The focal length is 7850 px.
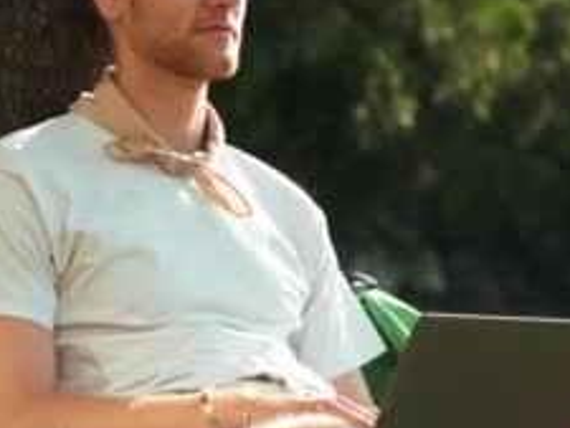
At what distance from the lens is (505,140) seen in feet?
129

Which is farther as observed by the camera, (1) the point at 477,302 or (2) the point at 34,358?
(1) the point at 477,302

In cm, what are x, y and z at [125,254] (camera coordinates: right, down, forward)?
(-31, 8, 1502)

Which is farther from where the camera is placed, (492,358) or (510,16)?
(510,16)

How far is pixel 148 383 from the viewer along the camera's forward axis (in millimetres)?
14923

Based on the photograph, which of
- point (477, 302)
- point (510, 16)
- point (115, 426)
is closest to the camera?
point (115, 426)

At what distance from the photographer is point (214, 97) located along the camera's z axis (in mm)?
35221

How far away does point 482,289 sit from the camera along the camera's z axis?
146 feet

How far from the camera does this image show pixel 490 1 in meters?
37.2

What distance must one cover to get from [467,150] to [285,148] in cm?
175

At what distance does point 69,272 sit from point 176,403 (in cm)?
49

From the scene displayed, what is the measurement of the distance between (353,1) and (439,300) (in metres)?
8.33

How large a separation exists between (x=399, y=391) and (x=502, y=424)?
1.91ft

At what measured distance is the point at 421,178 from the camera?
39216 millimetres

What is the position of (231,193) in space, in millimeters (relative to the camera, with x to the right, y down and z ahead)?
(-105, -40, 15462)

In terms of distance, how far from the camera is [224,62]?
50.2 ft

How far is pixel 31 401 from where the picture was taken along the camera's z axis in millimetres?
14557

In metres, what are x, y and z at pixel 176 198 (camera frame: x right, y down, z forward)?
(-0.21, -0.03, 15.24)

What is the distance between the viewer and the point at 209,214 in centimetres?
1531

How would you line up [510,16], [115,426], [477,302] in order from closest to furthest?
[115,426] → [510,16] → [477,302]

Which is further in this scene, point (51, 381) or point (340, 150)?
point (340, 150)

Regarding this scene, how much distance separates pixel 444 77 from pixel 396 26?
0.49 metres

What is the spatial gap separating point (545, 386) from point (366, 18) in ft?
69.9
